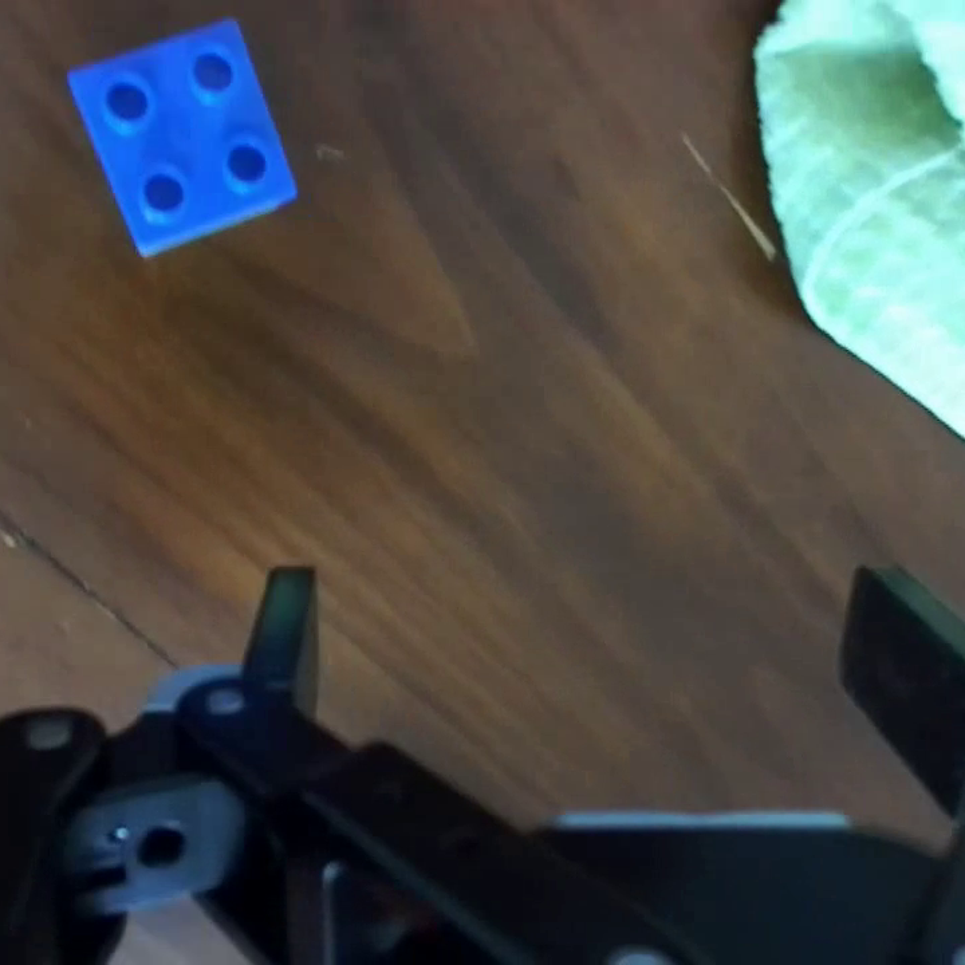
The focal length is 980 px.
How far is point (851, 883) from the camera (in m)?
0.09
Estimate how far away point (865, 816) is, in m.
0.30
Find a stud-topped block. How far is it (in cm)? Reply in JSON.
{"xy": [182, 140], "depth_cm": 17.9}
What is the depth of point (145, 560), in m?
0.23
